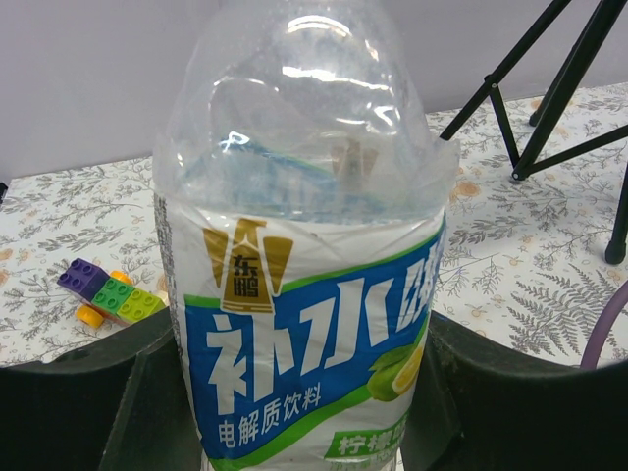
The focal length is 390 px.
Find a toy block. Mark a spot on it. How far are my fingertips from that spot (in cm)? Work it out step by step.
Where the fingertips would meet: at (302, 285), depth ≈ 14.9 cm
Toy block: at (83, 279), depth ≈ 37.3 cm
Ahead = object depth - fingertip depth = 37.3 - 14.9 = 22.4 cm
Right of the fingertips ≈ -21.6 cm
Down from the fingertips ≈ 2.1 cm
Distance = sqrt(ahead^2 + right^2 + down^2) = sqrt(22.4^2 + (-21.6)^2 + 2.1^2) = 31.2 cm
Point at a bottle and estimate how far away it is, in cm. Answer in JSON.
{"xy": [319, 242], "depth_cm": 6.4}
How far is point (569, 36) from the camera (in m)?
0.606
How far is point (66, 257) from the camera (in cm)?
47.5
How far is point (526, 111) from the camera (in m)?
0.628
